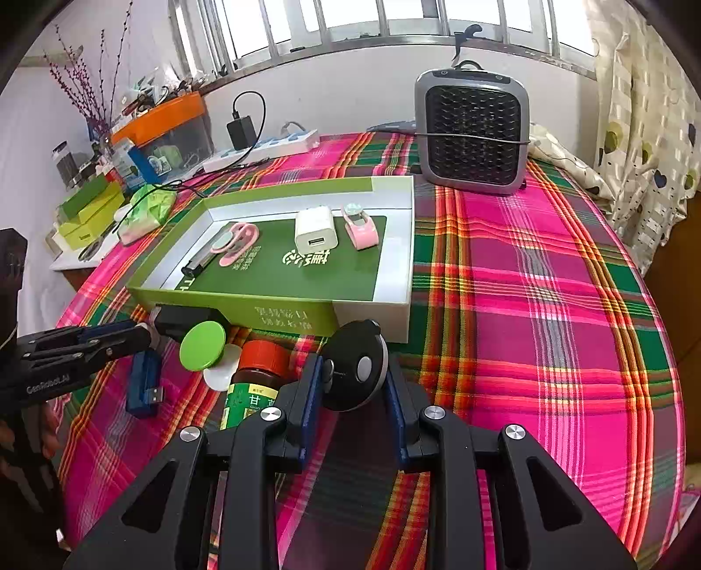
<question>When sorting by increasing size, is it an error if the lid at pixel (263, 355) comes earlier than the green box at pixel (378, 307)?</question>
<answer>no</answer>
<question>If you wanted to hide one of these under the other, which would go on top, the green box at pixel (378, 307) or the lid at pixel (263, 355)?</question>
<answer>the green box</answer>
<question>Which of the lid at pixel (263, 355) or the white plug-in charger at pixel (315, 232) could the wrist camera touch with a longer straight move?</question>
<answer>the white plug-in charger</answer>
